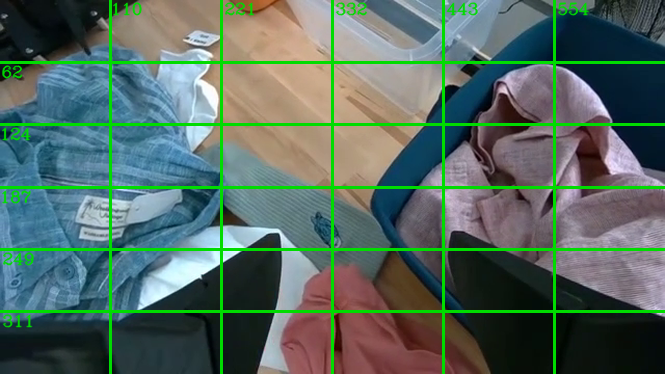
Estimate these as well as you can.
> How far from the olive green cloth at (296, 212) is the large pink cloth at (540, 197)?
0.241 meters.
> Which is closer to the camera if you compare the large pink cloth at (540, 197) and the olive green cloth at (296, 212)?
The large pink cloth.
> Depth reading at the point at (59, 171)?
0.322 meters.
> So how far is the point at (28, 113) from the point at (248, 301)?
0.464 meters.
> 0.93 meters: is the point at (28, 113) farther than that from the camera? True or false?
False.
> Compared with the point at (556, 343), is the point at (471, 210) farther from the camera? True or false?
True.
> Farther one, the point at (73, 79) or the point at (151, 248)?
The point at (73, 79).
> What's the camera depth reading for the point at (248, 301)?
0.076 meters.
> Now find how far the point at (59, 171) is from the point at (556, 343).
0.407 meters.
